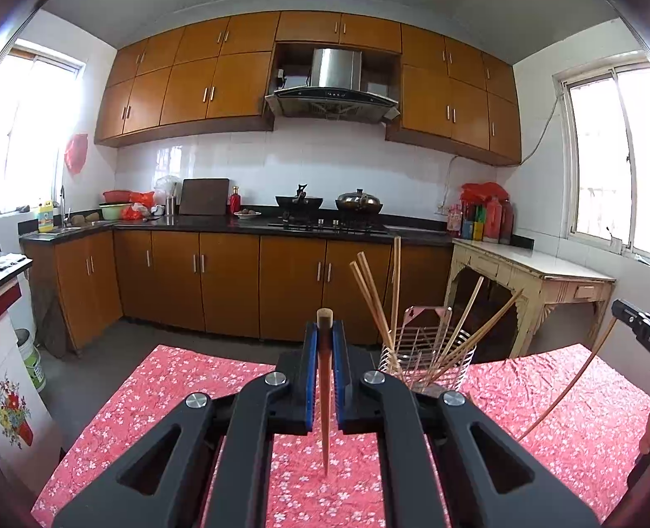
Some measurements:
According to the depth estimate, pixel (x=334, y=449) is 1 ft from the camera.
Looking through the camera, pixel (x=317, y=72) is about 5 ft away.
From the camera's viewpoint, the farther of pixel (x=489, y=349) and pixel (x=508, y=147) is pixel (x=508, y=147).
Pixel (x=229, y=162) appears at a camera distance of 6 ft.
